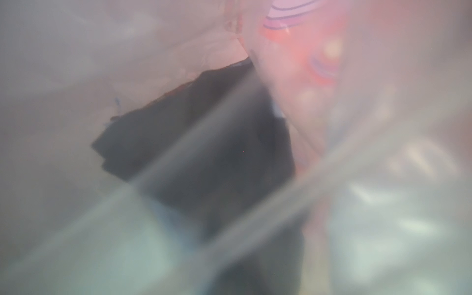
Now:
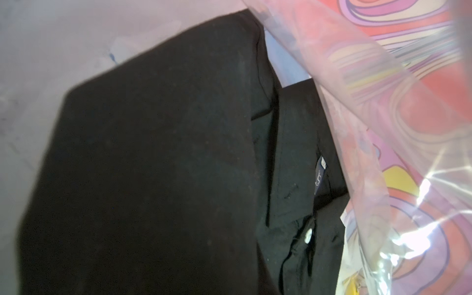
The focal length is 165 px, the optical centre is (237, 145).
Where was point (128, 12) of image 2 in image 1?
[130, 41]
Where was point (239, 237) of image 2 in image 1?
moved
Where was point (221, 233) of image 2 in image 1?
moved
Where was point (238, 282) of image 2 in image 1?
moved
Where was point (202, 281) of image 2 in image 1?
moved
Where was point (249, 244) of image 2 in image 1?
moved
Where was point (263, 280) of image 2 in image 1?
moved
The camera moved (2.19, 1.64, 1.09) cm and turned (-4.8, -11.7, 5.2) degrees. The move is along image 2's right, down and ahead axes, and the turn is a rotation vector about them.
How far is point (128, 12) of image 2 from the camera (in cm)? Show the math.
Match in image 1: (130, 41)
Lens distortion: small, but non-square pixels can throw off triangulation
Estimated depth: about 13.7 cm
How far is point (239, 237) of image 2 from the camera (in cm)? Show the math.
Match in image 1: it moved, so can't triangulate
Estimated depth: about 6.8 cm
